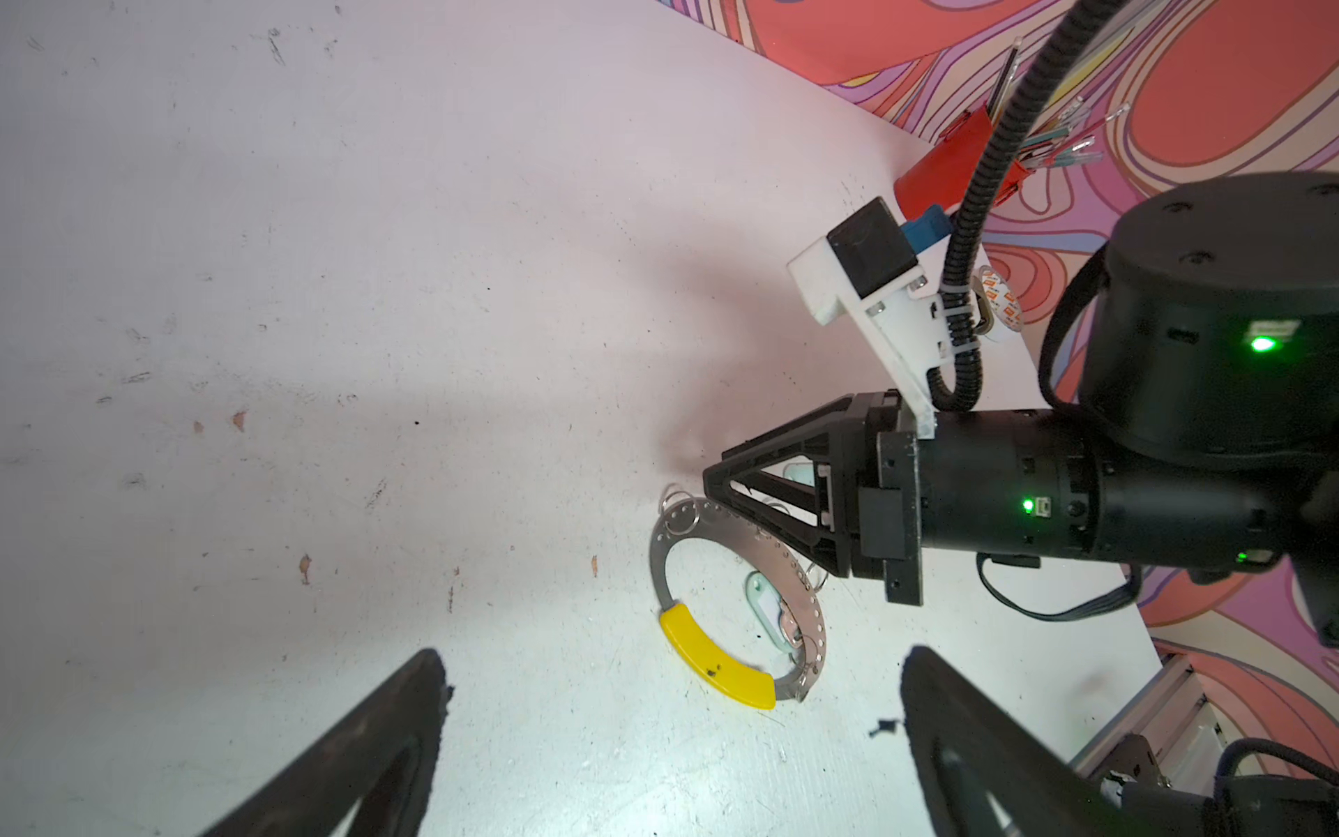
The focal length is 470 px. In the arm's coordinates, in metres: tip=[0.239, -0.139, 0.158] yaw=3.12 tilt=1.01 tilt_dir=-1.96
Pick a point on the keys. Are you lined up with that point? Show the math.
Keys: pixel (768, 608)
Going straight down, the gripper lands at: (501, 666)
Error right in the image ≈ 0.156 m
Error up in the image ≈ 0.027 m
Image right, in the arm's axes = (cos(yaw), sin(yaw)) = (cos(3.12), sin(3.12)) = (-1.000, 0.022)
Image up, in the arm's axes = (-sin(yaw), cos(yaw)) = (-0.022, -1.000)
Move = error right × image right + error up × image up = 0.156 × (-1.000, 0.022) + 0.027 × (-0.022, -1.000) = (-0.157, -0.024) m
Target = tip + move = (0.239, -0.139) + (-0.157, -0.024) = (0.082, -0.163) m
Length of the move = √((-0.157)² + (-0.024)²) = 0.159 m
Lined up (within 0.02 m)? 0.159 ≥ 0.02, so no
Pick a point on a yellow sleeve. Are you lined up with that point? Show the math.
Yellow sleeve: pixel (716, 671)
Going straight down, the gripper lands at: (501, 666)
Error right in the image ≈ 0.116 m
Error up in the image ≈ -0.004 m
Image right, in the arm's axes = (cos(yaw), sin(yaw)) = (cos(3.12), sin(3.12)) = (-1.000, 0.022)
Image up, in the arm's axes = (-sin(yaw), cos(yaw)) = (-0.022, -1.000)
Move = error right × image right + error up × image up = 0.116 × (-1.000, 0.022) + (-0.004) × (-0.022, -1.000) = (-0.116, 0.007) m
Target = tip + move = (0.239, -0.139) + (-0.116, 0.007) = (0.123, -0.132) m
Length of the move = √((-0.116)² + 0.007²) = 0.116 m
Lined up (within 0.02 m)? 0.116 ≥ 0.02, so no
